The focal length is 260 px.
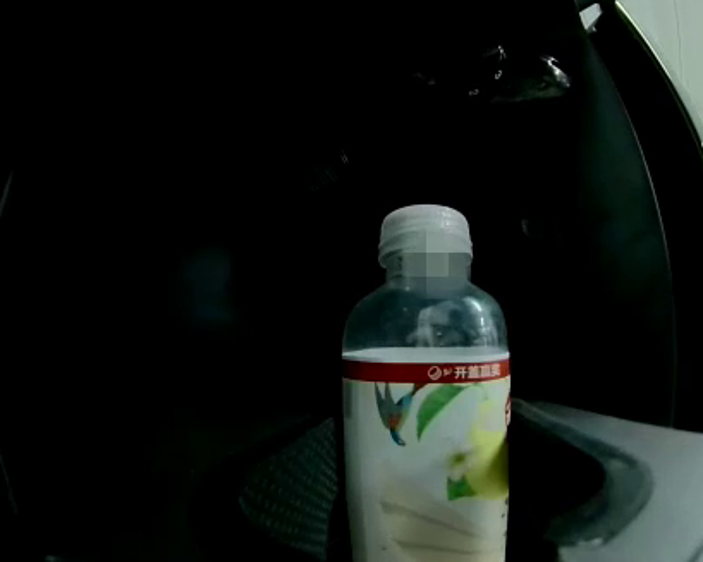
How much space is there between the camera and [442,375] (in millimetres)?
65

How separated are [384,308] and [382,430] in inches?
1.46

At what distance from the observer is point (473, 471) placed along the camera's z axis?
0.198 feet

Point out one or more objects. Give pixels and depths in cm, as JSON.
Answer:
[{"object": "bottle", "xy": [425, 442], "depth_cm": 6.4}]

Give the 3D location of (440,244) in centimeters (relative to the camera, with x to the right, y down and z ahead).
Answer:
(3.0, -1.2, 8.2)

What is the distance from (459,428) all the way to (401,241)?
0.062m

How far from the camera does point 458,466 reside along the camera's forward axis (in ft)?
0.203

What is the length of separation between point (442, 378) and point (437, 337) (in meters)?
0.012

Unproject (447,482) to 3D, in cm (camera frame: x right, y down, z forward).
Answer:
(2.5, 6.0, 6.1)

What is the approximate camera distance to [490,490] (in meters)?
0.058

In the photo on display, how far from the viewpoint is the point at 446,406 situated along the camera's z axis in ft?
0.206

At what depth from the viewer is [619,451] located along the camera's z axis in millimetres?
32

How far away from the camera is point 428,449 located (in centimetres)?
6.4

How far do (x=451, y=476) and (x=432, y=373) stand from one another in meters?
0.034

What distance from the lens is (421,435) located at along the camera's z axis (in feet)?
0.210
